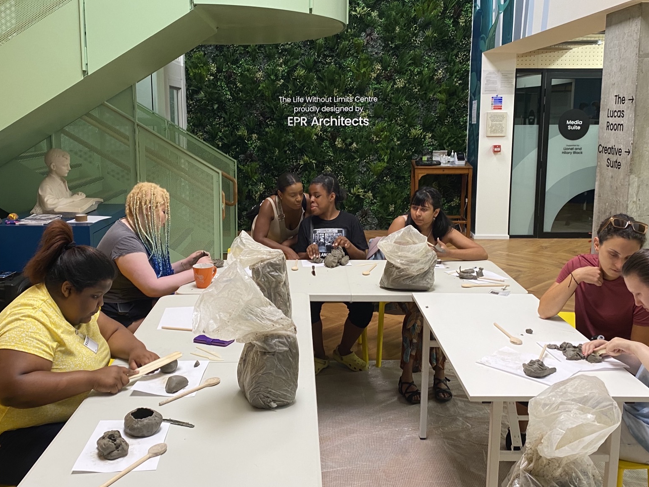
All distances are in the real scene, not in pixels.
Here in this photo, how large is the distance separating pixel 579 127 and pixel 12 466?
8.31m

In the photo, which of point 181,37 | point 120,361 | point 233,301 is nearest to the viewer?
point 233,301

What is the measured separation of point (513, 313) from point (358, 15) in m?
6.86

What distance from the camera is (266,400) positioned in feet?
6.44

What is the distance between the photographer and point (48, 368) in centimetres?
196

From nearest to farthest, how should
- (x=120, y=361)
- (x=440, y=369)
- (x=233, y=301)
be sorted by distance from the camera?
(x=233, y=301) < (x=120, y=361) < (x=440, y=369)

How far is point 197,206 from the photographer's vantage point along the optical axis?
5.98 metres

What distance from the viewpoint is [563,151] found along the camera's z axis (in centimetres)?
870

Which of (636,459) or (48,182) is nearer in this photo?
(636,459)

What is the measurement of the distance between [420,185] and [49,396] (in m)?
7.72

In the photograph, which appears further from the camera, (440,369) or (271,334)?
(440,369)

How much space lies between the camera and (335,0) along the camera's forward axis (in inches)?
225

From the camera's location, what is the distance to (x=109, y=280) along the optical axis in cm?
207

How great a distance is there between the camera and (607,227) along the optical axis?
2820 millimetres

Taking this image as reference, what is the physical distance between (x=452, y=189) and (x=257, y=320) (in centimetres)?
774

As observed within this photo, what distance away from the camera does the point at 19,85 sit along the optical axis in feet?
14.3

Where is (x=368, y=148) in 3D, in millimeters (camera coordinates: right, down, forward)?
(651, -1430, 9256)

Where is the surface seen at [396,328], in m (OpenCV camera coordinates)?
(0.61, 0.72, 5.32)

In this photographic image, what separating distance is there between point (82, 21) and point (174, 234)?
83.6 inches

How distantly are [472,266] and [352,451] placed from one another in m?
1.44

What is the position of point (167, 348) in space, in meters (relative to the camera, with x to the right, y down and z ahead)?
(-0.64, 0.42, 2.51)

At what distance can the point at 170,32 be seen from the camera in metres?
4.90

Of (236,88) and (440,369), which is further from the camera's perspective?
(236,88)
